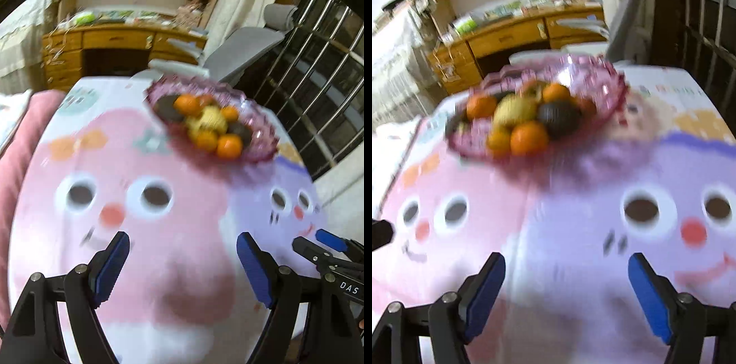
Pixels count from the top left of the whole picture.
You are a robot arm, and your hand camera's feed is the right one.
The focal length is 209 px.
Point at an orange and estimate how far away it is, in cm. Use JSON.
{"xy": [529, 137], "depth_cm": 22.4}
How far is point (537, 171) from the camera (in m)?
0.27
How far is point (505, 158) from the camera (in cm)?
20.0
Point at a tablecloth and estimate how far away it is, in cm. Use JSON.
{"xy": [599, 306], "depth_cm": 17.8}
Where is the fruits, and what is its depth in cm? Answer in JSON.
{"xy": [525, 119], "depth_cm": 24.3}
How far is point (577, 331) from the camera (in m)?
0.17
